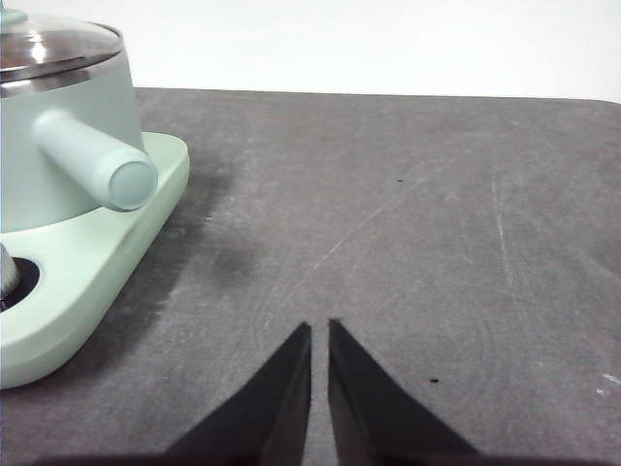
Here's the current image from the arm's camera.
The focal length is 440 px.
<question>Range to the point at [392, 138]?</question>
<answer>54.4 cm.</answer>
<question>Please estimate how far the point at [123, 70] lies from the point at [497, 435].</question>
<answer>31.0 cm.</answer>
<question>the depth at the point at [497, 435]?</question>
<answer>22.3 cm.</answer>
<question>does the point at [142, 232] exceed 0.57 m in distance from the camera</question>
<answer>No.</answer>
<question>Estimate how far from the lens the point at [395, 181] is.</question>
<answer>44.9 cm.</answer>
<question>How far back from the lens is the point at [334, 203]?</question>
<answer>41.1 cm.</answer>
